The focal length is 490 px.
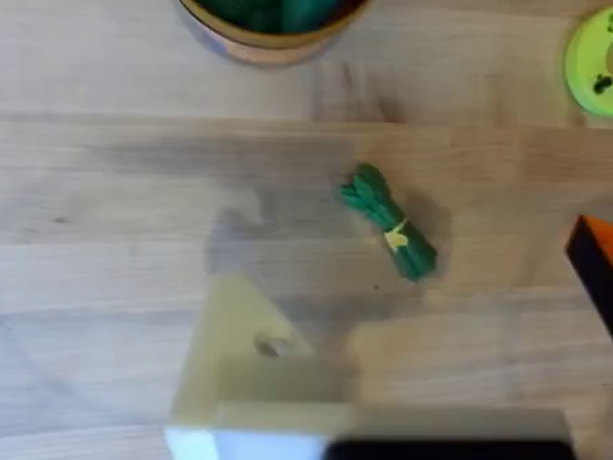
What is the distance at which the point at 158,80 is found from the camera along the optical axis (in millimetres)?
375

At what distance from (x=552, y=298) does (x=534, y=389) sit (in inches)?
3.21

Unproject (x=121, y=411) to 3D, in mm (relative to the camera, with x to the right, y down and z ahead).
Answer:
(-133, 131, 365)

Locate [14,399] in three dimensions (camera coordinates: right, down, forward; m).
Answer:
(-0.201, 0.117, 0.353)

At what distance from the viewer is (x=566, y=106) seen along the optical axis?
42.5cm

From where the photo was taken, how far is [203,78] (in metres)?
0.380

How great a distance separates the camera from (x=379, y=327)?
398mm

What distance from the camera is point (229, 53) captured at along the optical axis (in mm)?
382

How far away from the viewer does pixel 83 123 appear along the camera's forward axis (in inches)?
14.37

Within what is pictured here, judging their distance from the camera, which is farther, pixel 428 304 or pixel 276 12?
pixel 428 304

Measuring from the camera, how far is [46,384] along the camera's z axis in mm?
357

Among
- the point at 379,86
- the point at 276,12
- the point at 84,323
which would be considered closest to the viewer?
the point at 276,12

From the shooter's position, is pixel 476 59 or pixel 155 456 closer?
pixel 155 456

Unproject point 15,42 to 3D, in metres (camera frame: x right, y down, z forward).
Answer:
(-0.204, -0.131, 0.364)

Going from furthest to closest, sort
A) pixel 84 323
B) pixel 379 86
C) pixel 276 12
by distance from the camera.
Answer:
pixel 379 86 > pixel 84 323 > pixel 276 12

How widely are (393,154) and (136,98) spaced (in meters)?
0.200

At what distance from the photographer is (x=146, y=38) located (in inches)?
14.77

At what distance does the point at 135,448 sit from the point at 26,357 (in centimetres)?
10.0

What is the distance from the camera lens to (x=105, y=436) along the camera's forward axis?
0.363 meters

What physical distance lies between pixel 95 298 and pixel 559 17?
0.447 m

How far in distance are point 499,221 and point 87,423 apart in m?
0.356

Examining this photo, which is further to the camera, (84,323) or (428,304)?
(428,304)

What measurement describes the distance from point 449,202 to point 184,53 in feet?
0.783
